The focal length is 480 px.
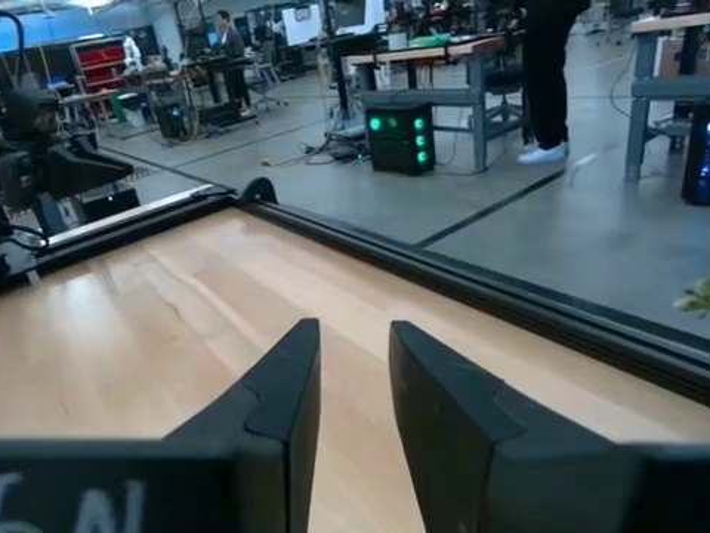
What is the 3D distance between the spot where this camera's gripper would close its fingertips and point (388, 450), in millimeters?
204

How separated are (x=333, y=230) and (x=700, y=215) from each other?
2303mm

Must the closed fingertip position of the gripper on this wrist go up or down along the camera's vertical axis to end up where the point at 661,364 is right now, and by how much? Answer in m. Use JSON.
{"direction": "down", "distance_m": 0.043}

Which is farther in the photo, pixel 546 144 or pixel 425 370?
pixel 546 144

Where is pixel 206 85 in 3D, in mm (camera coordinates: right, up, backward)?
(-1577, 1916, -4914)

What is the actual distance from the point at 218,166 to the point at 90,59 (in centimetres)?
176.4

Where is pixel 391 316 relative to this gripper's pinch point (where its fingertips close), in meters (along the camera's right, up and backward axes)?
(0.029, -0.025, -0.311)

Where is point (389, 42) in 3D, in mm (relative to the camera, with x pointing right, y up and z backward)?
(232, 1538, -3287)

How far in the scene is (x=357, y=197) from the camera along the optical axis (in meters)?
3.147

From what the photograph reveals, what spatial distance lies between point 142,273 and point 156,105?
4.794 m

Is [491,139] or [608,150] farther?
[491,139]

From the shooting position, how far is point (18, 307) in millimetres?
550

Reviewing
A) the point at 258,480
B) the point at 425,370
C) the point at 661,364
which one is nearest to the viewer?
the point at 258,480

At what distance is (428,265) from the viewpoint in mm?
465

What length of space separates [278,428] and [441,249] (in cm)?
229.6

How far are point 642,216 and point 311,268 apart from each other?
2287mm

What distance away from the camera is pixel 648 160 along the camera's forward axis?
9.714 feet

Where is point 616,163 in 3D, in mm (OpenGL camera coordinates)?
(1572, 623, -3003)

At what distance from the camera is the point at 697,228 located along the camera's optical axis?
2.153 meters

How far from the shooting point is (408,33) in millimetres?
3397

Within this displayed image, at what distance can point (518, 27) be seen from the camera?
295.5cm

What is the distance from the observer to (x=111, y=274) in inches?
23.75

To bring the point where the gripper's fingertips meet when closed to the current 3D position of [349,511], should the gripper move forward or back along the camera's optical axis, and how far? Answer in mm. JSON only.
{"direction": "forward", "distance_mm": 147}

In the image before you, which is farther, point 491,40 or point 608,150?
point 608,150

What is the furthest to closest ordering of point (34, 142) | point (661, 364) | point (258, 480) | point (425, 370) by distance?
point (34, 142) > point (661, 364) > point (425, 370) > point (258, 480)

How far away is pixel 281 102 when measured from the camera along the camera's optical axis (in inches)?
219.23

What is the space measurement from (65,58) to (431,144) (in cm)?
352.5
